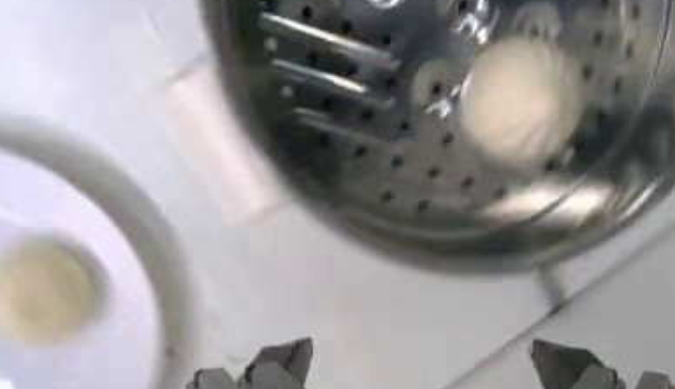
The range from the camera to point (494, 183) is 37.4 cm.
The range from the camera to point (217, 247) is 50.6 cm.
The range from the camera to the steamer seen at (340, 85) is 35.9 cm.
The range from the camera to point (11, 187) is 47.3 cm.
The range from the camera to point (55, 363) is 50.1 cm.
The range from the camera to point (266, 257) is 51.2 cm.
